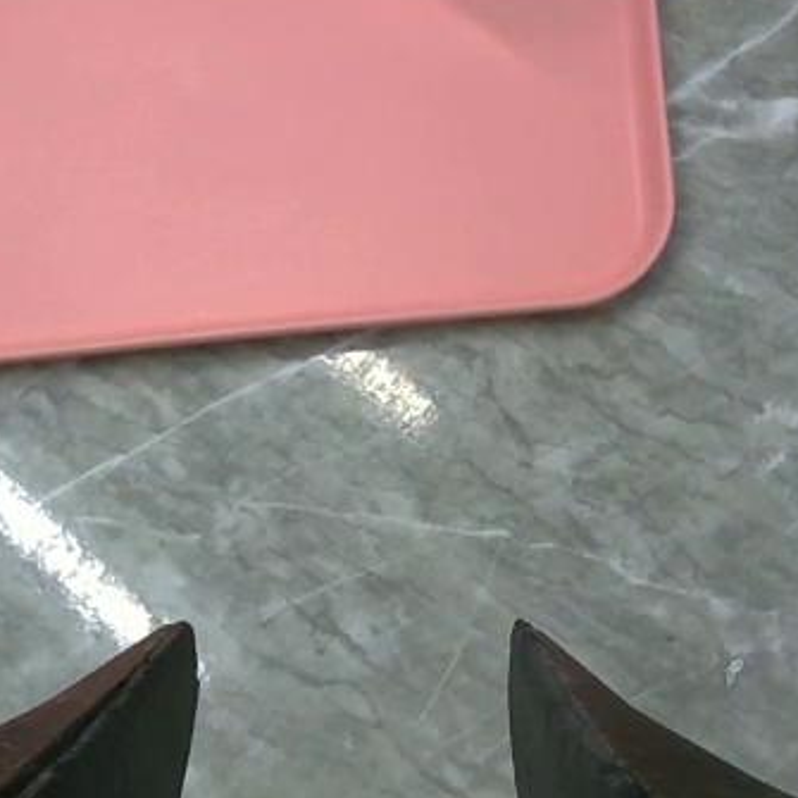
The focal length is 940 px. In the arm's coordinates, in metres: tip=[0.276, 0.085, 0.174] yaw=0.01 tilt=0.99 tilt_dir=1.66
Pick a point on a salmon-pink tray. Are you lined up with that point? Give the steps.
Salmon-pink tray: pixel (72, 158)
Where the gripper would land if lowered vertically: (434, 644)
Gap right in the image ≈ -0.131 m
Gap up in the image ≈ 0.177 m
Image right, in the arm's axes = (cos(yaw), sin(yaw)) = (cos(0.01), sin(0.01)) = (1.000, 0.010)
Image up, in the arm's axes = (-sin(yaw), cos(yaw)) = (-0.010, 1.000)
Move = gap right × image right + gap up × image up = -0.131 × (1.000, 0.010) + 0.177 × (-0.010, 1.000) = (-0.133, 0.176) m
Target = tip + move = (0.276, 0.085) + (-0.133, 0.176) = (0.143, 0.261) m
Distance to move = √((-0.133)² + 0.176²) = 0.221 m
Lined up (within 0.02 m)? 0.221 ≥ 0.02, so no
